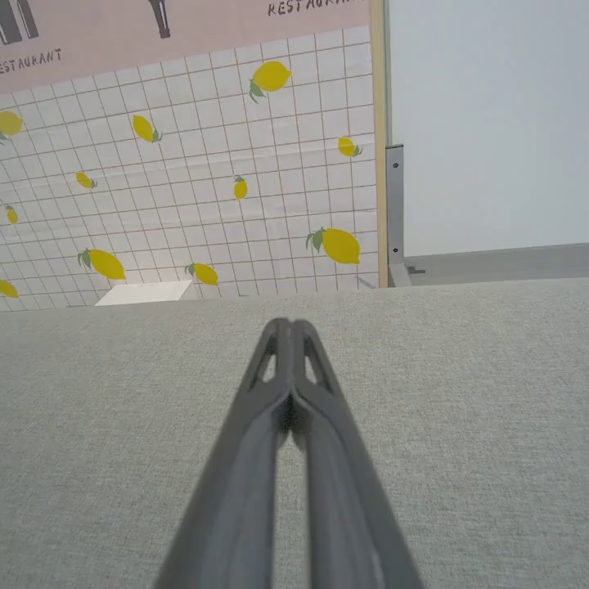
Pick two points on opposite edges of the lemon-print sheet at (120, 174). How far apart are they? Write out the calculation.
Real size ≈ 48.4 cm
Opposite edges: (109, 72), (132, 283)
Size in the image = √((132 − 109)² + (283 − 72)²) = 212 px
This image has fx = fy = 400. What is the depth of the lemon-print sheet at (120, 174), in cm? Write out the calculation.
Depth = focal length × real size / size in the image = 400 × 48.4 / 212 = 91.3 cm
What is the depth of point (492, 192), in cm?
97.3
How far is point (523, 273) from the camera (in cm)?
106.0
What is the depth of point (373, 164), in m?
0.80
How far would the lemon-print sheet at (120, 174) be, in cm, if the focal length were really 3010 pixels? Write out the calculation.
Depth = focal length × real size / size in the image = 3010 × 48.4 / 212 = 687.2 cm
